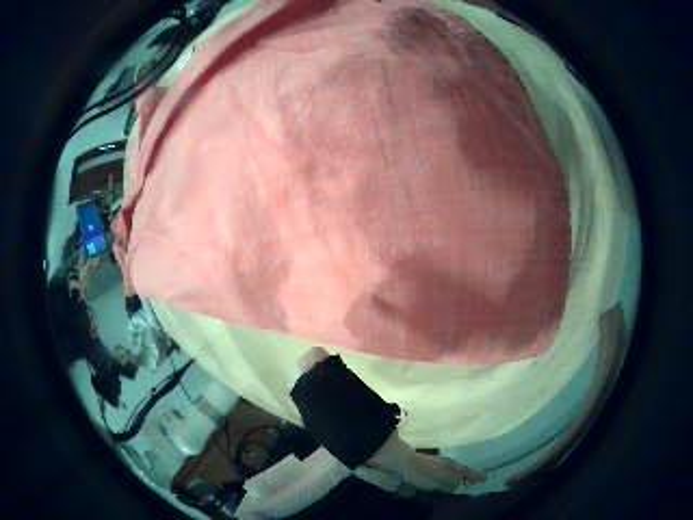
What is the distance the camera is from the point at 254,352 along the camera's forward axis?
14.6 cm

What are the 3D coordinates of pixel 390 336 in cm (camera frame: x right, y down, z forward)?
(2.3, 3.8, 6.9)

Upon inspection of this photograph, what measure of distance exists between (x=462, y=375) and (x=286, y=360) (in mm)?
149

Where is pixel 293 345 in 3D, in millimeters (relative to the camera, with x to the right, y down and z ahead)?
(-38, 72, 118)

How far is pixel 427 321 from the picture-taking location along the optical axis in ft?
0.202

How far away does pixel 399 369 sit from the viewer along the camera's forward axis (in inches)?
3.81

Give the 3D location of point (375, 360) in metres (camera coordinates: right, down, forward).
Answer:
(0.024, 0.072, 0.099)

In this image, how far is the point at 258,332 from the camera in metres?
0.127

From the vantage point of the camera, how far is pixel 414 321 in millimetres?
64

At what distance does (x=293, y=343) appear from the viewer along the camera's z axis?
4.59 inches

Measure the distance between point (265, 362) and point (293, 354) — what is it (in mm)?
60

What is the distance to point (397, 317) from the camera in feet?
0.217

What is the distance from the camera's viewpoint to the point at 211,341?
188mm

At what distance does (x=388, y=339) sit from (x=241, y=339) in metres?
0.156

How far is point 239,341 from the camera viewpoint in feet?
0.487

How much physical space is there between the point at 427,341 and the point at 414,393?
0.091 meters
